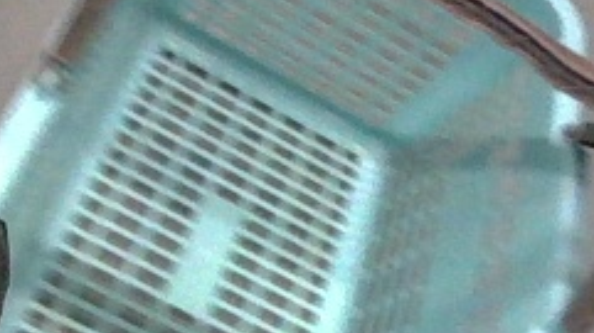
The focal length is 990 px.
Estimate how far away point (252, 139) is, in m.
0.73
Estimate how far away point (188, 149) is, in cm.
69.9
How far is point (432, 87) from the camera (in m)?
0.72
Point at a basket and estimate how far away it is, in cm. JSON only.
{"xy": [282, 178], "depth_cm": 72.1}
